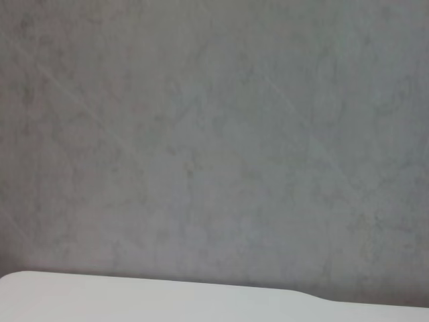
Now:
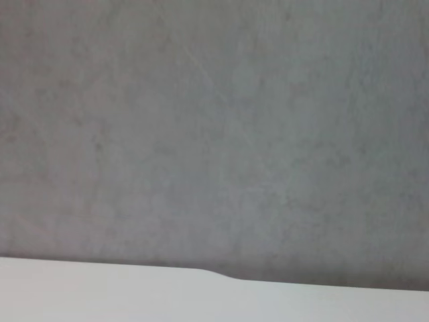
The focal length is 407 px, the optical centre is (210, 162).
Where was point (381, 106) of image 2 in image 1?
out of view
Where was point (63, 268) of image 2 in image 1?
[162, 287]
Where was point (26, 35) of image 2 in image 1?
[127, 79]
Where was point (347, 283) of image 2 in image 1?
out of view
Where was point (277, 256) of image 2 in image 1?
[367, 278]
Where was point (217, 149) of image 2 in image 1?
[301, 172]
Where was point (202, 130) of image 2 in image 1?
[285, 154]
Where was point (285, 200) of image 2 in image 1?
[374, 221]
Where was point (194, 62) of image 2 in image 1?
[276, 91]
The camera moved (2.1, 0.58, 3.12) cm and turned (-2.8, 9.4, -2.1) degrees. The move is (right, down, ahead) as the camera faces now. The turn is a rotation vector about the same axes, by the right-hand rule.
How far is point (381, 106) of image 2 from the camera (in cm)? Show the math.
Same point in image 1: out of view, so can't triangulate
Estimated depth ≈ 53.0 cm
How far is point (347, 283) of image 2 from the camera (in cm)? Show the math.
Same point in image 1: out of view, so can't triangulate
Estimated depth ≈ 58.1 cm
